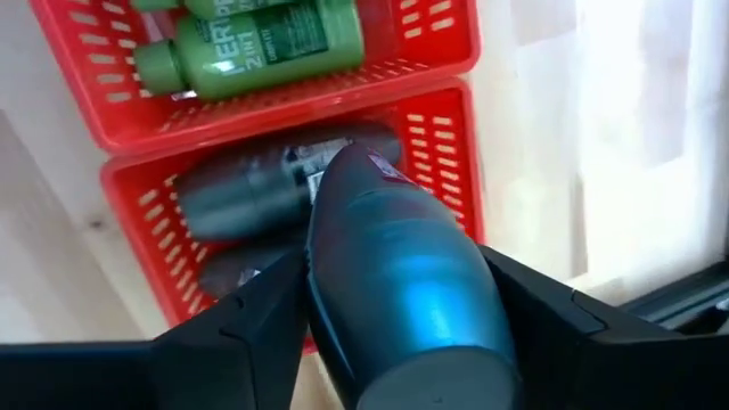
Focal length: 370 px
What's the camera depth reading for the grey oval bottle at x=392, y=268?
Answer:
~6.9 cm.
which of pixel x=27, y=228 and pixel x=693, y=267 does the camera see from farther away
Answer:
Pixel x=693, y=267.
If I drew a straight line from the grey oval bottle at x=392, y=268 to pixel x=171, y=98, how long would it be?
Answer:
~15.3 cm.
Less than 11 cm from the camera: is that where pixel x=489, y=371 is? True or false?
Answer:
True.
